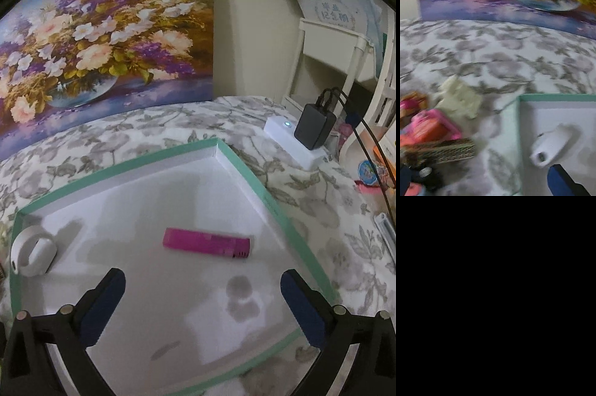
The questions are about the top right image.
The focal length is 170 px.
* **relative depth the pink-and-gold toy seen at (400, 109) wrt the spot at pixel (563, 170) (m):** 0.082
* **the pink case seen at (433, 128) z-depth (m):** 0.191
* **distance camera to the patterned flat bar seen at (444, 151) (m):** 0.167
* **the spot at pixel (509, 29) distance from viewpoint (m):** 0.365
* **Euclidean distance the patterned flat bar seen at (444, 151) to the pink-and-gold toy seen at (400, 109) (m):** 0.075
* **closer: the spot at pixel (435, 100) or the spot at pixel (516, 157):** spot at pixel (516, 157)
